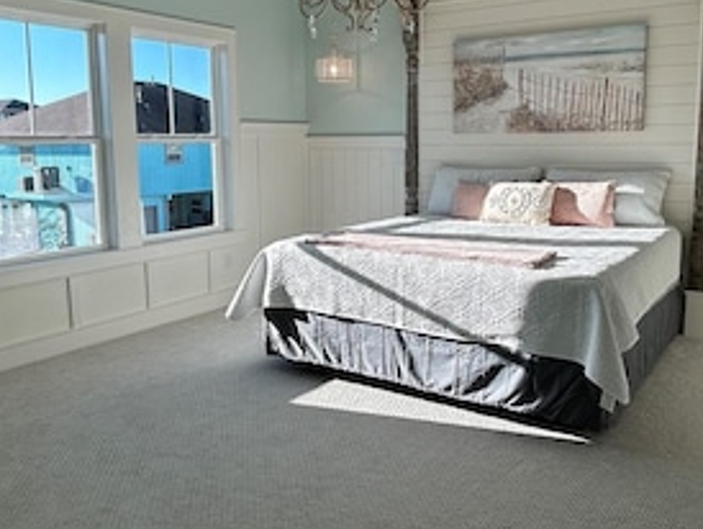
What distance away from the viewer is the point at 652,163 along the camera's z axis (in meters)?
4.37

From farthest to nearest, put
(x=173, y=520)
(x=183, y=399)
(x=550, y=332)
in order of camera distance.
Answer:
1. (x=183, y=399)
2. (x=550, y=332)
3. (x=173, y=520)

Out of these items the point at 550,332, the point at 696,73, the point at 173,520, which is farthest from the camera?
the point at 696,73

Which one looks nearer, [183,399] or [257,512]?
[257,512]

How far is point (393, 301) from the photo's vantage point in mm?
3327

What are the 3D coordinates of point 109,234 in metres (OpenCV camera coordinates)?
(-1.54, -0.20, 4.51)

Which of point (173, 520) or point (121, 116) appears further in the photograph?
point (121, 116)

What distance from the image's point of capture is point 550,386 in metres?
2.94

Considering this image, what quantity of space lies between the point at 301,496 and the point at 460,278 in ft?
3.84

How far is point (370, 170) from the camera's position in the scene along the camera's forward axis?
219 inches

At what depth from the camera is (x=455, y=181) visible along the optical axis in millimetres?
4909

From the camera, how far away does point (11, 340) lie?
3998 millimetres

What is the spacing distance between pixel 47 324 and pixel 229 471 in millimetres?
2024

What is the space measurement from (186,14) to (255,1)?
74 centimetres

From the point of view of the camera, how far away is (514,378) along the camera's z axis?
303 centimetres

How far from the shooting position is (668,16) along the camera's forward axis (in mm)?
4189

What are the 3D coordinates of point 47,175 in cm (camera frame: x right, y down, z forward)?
(-180, -54, 419)

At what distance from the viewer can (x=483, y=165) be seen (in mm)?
4991

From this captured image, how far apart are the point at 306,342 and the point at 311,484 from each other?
122 cm

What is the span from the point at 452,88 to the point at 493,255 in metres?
2.20

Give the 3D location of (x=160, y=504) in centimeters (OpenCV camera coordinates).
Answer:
(-65, 82, 248)

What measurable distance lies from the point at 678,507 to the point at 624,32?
10.2 ft

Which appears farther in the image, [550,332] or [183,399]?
[183,399]
